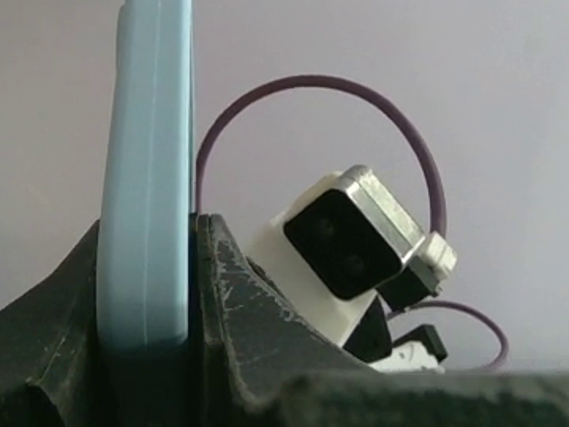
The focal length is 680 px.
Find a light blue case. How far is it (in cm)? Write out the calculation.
Pixel: (149, 158)
Edge pixels: (100, 233), (189, 234)
Span in the image = sqrt((189 - 100)**2 + (234 - 233)**2) = 89 px
Actual span ~ 1.2 cm
Depth = focal length * actual span / span in the image = 680 * 1.2 / 89 = 9.2 cm
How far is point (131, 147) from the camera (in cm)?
10.2
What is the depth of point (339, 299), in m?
0.28
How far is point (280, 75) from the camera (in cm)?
85.4
